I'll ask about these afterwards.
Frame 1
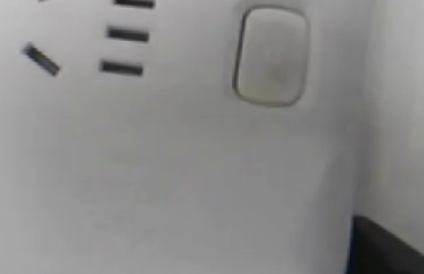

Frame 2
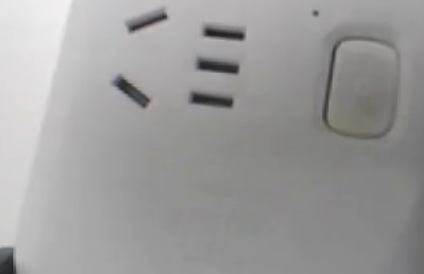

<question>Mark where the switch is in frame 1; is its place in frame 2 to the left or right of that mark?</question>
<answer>right</answer>
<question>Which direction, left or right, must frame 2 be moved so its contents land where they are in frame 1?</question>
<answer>left</answer>
